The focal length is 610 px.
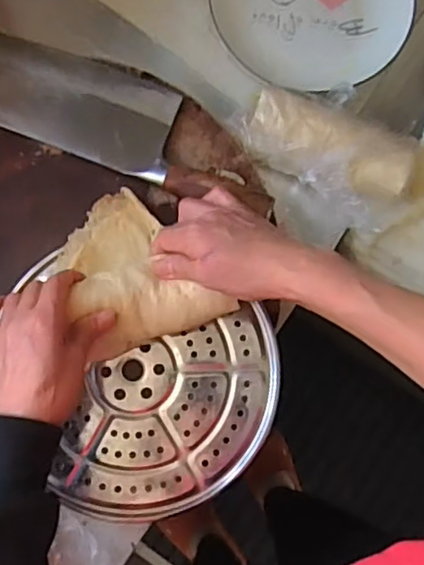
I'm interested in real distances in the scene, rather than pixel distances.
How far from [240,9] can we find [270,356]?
0.354 meters

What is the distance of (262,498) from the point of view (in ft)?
4.197

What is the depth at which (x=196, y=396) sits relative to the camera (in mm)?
527

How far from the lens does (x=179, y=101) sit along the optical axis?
0.564 meters

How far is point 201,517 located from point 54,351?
0.972 m

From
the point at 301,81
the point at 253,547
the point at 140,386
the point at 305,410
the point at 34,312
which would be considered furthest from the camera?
the point at 305,410

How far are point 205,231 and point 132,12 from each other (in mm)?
298

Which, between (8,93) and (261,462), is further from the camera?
(261,462)

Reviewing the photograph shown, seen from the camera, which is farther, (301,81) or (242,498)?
(242,498)

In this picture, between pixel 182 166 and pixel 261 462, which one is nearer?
pixel 182 166

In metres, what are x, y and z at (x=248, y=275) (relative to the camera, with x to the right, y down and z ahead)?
(0.026, -0.005, 0.441)

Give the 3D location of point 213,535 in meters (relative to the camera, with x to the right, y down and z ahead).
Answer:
(0.002, 0.537, 1.266)

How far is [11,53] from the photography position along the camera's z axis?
0.557 m

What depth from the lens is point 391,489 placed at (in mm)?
1376

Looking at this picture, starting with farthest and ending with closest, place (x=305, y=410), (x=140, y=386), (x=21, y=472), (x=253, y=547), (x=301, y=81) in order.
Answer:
(x=305, y=410) → (x=253, y=547) → (x=301, y=81) → (x=140, y=386) → (x=21, y=472)

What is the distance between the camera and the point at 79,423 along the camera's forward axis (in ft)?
1.692

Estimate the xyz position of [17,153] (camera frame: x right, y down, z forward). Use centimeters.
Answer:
(-17.8, -11.8, 55.3)

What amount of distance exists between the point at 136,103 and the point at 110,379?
252mm

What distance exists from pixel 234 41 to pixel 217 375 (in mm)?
331

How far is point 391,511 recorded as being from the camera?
1369mm

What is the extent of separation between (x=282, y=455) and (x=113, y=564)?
2.679 feet

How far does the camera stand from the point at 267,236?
1.486ft

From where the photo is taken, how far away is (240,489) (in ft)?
4.237
